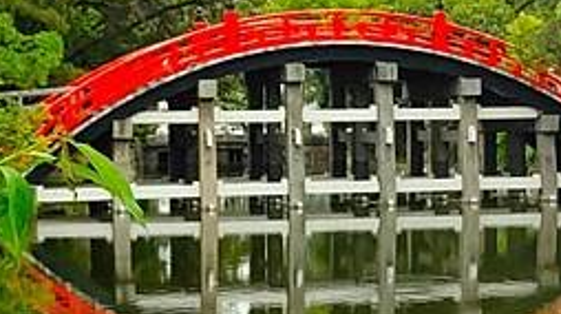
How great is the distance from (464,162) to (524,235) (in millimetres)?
5022

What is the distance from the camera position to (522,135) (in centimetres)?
3132

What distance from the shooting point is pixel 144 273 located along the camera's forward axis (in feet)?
63.0

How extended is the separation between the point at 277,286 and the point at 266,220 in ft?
35.2

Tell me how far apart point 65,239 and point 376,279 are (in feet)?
27.2

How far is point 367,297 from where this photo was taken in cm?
1618

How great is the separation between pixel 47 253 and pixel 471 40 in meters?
10.4

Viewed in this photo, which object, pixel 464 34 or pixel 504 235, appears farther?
pixel 464 34

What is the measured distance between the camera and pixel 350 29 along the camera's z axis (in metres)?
27.3

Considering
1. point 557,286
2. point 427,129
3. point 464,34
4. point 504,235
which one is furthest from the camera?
point 427,129

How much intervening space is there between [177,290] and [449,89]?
13.5 metres

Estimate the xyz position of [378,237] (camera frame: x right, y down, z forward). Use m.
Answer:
(1.60, 1.32, 23.74)

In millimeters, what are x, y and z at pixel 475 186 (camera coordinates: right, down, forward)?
(3879, 596, 28953)

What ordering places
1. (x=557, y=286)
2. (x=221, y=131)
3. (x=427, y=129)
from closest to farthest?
1. (x=557, y=286)
2. (x=427, y=129)
3. (x=221, y=131)

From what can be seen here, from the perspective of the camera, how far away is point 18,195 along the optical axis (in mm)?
1173

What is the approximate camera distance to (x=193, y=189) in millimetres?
27169

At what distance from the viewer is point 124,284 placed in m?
17.9

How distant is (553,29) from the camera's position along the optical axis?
1059 inches

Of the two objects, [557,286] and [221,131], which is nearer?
[557,286]

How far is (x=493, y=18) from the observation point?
33.8 meters

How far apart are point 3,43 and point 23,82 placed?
30.7 inches

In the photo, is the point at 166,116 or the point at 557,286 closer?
the point at 557,286

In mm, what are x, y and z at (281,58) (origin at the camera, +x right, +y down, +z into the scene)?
(18, -1851, 27400)
